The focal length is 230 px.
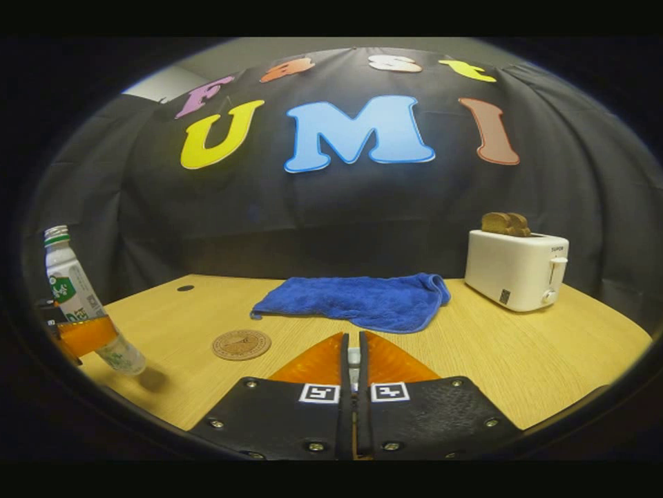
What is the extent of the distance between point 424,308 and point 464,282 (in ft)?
0.777

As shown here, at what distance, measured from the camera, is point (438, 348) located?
24.9cm

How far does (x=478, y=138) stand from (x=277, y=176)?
55.9 centimetres

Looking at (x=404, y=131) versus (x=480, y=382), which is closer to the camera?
(x=480, y=382)

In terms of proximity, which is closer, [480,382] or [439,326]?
[480,382]

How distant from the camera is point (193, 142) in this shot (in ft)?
2.101

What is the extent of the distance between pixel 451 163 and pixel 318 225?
391mm

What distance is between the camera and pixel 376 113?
0.486 metres

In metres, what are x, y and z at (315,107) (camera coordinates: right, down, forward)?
(-0.044, -0.455, 0.526)

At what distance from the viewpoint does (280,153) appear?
58.0cm

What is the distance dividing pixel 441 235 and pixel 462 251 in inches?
3.01

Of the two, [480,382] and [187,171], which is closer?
[480,382]

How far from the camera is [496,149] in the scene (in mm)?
432

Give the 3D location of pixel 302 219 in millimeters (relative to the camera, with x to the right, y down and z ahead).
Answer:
(-78, -92, 609)

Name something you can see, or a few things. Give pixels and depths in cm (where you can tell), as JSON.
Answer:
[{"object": "toaster", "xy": [517, 268], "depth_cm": 27.8}, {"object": "blue towel", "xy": [360, 301], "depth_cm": 41.5}, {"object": "coaster", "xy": [242, 344], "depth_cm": 29.2}, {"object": "table", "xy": [518, 360]}]

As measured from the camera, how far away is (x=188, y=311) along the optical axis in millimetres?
427

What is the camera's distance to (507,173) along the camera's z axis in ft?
1.454

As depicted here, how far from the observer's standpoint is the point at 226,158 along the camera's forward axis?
0.623 meters
